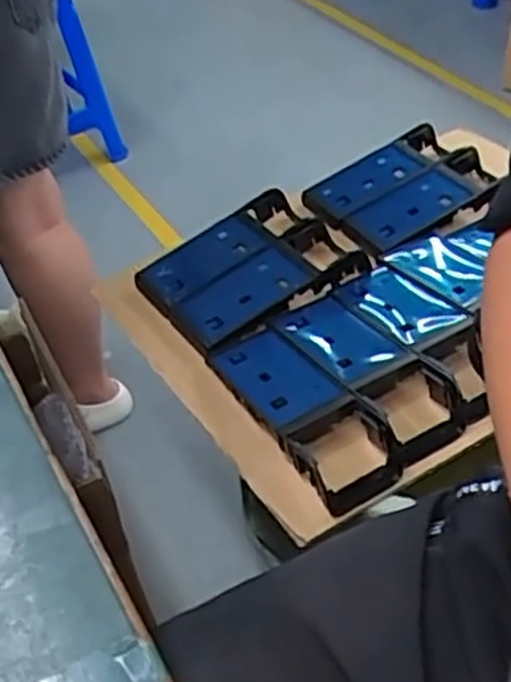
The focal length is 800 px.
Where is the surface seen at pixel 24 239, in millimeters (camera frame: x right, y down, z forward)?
(-286, -126, 1001)

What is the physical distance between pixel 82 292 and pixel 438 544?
776 mm

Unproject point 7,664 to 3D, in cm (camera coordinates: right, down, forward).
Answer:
(-9.3, 12.1, 29.9)

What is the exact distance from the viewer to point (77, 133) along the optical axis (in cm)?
182.7

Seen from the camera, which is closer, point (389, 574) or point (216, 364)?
point (389, 574)

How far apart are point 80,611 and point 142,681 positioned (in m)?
0.040

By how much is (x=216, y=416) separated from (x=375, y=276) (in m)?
0.234

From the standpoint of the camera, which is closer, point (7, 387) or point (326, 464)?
point (7, 387)

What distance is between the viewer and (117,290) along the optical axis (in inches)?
32.89

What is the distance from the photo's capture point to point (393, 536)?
441 mm

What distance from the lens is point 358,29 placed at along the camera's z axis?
2.488 metres

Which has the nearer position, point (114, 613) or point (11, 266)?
point (114, 613)

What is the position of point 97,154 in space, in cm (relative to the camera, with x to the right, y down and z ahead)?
(-36.0, -42.5, 184.9)

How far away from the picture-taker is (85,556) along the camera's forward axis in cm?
33.2

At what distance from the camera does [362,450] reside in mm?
669

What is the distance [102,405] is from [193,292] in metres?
0.476

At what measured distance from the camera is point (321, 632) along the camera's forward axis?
0.407 meters

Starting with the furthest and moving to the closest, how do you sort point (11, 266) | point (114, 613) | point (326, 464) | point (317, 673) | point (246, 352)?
1. point (11, 266)
2. point (246, 352)
3. point (326, 464)
4. point (317, 673)
5. point (114, 613)

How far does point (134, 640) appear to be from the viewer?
0.301 m

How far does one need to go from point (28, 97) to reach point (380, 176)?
0.407 meters

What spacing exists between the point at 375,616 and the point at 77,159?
158.0 centimetres

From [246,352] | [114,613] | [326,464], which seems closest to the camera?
[114,613]

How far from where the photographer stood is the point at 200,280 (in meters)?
0.834
